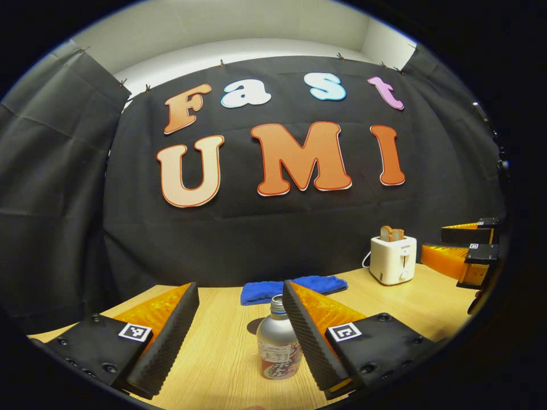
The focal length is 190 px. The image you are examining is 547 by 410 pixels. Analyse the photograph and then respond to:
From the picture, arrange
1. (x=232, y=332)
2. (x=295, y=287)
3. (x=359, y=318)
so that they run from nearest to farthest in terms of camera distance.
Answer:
(x=359, y=318) < (x=295, y=287) < (x=232, y=332)

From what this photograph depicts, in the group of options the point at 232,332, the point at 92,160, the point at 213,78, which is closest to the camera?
the point at 232,332

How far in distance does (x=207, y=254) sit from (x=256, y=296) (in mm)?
252

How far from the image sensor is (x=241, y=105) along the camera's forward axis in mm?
700

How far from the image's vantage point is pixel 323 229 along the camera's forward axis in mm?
645

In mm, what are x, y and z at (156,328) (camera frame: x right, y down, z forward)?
(-56, 75, 59)

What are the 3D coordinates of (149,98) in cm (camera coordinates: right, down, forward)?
(-72.9, -79.3, 75.9)

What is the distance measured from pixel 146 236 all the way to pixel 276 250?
0.52 meters

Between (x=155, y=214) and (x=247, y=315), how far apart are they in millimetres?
541

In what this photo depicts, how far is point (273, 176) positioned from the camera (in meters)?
0.63

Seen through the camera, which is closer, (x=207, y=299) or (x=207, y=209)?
(x=207, y=299)

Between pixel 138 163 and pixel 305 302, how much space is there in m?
0.89

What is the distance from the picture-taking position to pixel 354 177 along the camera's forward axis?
2.155 feet

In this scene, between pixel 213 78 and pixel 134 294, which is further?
pixel 213 78

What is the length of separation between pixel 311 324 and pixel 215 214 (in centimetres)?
58.2

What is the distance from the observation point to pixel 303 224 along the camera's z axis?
2.088 feet

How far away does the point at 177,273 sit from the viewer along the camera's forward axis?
1.945 ft

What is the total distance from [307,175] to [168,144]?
61.7cm

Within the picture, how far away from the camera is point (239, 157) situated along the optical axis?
645mm

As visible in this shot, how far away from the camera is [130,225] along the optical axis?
578 mm

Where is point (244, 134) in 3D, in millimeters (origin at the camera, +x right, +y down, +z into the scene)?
(-105, -318, 662)

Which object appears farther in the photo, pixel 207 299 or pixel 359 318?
pixel 207 299

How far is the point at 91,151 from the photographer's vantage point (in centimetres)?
47.8
